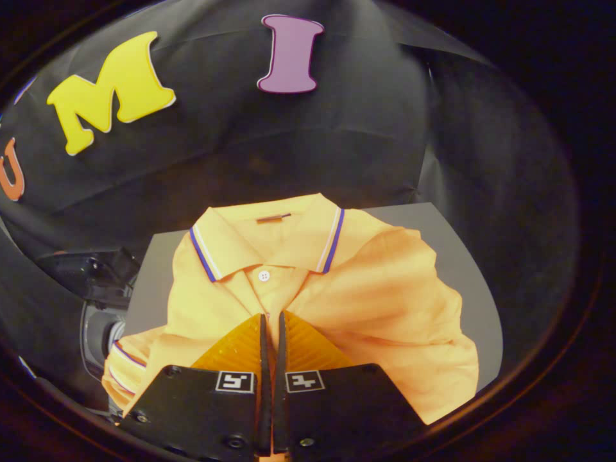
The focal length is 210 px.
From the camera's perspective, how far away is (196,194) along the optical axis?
1.662ft

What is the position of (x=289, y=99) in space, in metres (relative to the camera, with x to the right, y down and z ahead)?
(-0.027, -0.351, 0.387)

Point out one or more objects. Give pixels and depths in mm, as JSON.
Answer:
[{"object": "grey worktop", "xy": [439, 241], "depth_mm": 194}]

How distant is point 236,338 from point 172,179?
0.52 m

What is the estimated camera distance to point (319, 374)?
0.209 ft

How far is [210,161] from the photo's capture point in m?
0.45

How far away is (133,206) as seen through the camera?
0.45m

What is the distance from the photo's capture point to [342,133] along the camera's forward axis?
47.1cm

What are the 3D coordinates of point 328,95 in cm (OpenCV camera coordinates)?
(6.8, -37.2, 39.4)

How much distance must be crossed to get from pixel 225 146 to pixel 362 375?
0.53 m

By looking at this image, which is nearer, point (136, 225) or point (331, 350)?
point (331, 350)

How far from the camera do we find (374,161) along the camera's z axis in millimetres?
493

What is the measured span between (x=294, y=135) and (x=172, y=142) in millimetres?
301

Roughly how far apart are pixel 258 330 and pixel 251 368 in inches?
1.60

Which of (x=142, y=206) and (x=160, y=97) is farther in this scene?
(x=142, y=206)

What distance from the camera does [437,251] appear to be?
18.5 cm

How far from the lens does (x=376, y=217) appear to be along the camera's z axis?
0.747ft
